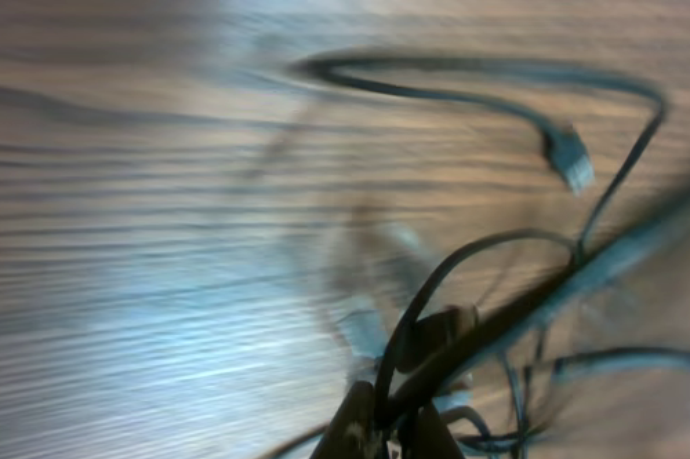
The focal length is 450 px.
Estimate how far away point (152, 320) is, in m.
0.159
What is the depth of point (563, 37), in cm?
17.8
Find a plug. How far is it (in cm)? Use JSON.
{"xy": [566, 153], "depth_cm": 20.5}
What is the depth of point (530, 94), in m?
0.183
